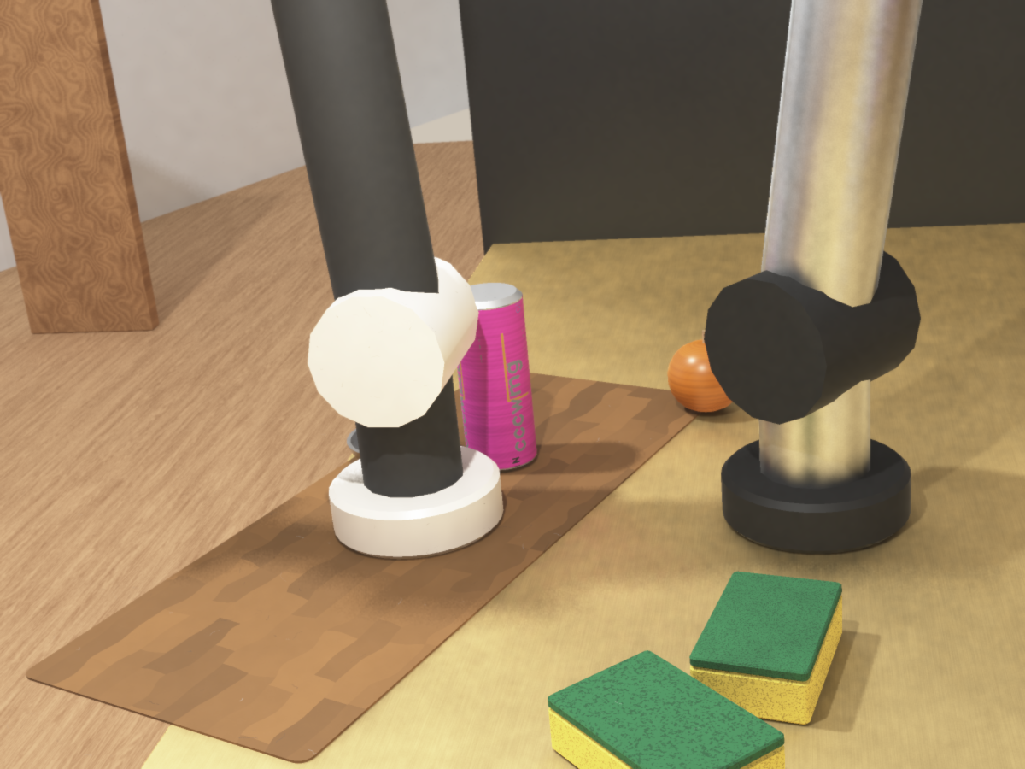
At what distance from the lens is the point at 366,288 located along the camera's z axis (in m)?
0.92

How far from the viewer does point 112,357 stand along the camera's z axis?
345.9cm

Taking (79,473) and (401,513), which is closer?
(401,513)

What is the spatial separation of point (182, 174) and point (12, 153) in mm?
1351

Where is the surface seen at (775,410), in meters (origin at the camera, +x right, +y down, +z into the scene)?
(0.164, 0.016, 0.908)

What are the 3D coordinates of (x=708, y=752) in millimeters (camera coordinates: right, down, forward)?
(93, 174, 688)

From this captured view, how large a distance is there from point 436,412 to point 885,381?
1.375 ft

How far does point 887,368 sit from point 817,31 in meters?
0.23

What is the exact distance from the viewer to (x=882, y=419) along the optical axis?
3.650 ft

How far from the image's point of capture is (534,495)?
1040mm

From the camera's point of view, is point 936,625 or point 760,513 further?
point 760,513

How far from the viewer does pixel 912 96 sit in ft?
5.06

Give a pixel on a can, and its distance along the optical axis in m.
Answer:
[498,380], 1.051 m

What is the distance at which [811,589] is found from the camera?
819 mm

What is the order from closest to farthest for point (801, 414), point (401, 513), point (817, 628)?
point (817, 628), point (801, 414), point (401, 513)

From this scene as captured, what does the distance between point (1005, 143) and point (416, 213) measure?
0.86 metres

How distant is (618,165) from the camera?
162.4cm

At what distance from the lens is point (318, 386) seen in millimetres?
939
